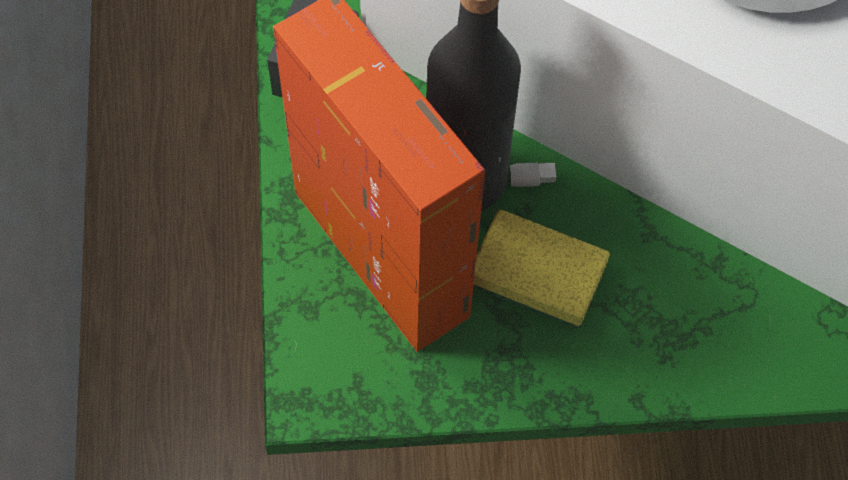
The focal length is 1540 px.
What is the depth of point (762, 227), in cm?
132.8
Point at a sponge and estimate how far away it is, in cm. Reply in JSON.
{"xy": [539, 268], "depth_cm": 133.7}
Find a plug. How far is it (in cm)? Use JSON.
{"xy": [531, 174], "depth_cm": 138.8}
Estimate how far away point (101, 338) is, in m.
2.133
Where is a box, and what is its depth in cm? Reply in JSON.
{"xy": [380, 170], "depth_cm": 111.9}
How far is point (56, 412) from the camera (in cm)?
194.7
